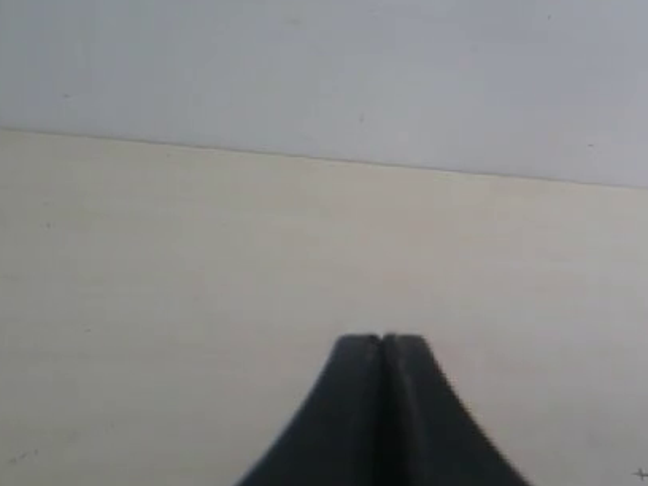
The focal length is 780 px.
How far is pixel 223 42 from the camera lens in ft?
2.140

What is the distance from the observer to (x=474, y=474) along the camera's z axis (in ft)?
0.263

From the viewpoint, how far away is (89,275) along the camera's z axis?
0.511 meters

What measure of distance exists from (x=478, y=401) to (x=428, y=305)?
0.315 ft

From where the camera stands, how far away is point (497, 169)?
77.0 cm

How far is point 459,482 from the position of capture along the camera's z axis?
7.9cm

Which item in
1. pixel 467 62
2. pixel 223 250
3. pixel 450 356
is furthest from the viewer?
pixel 467 62

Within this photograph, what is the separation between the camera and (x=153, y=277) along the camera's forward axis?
0.521 m

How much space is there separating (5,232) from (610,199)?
55.8 centimetres

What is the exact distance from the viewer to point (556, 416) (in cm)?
46.9

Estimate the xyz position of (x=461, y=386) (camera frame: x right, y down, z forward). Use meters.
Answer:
(0.083, 0.087, 0.477)

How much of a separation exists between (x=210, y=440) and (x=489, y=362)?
189 millimetres

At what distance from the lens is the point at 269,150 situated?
71.6 centimetres

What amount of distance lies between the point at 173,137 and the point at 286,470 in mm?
639

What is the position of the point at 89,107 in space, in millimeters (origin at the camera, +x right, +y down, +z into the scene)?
(-196, -115, 669)

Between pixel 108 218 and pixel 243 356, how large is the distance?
174mm

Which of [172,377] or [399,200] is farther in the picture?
[399,200]

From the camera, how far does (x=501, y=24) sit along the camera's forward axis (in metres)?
0.681

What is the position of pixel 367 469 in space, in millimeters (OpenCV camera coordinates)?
(5, 24, 85)

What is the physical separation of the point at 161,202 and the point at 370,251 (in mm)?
164

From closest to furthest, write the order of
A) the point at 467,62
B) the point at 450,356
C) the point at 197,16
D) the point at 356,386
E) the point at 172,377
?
the point at 356,386 → the point at 172,377 → the point at 450,356 → the point at 197,16 → the point at 467,62

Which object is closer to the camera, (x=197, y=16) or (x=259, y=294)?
(x=259, y=294)

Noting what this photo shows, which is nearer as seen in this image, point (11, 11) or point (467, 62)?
point (11, 11)
